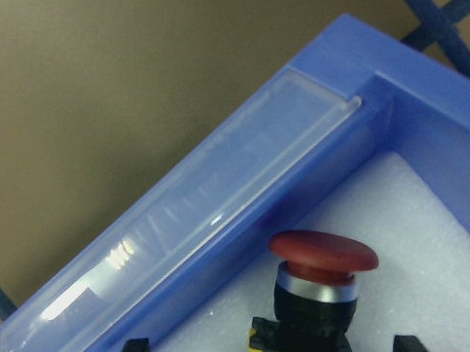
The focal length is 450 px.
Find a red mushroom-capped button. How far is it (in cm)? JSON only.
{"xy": [322, 258], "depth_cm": 15.2}
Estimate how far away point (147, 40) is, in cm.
20.7
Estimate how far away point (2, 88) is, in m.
0.211
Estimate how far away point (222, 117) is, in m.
0.212
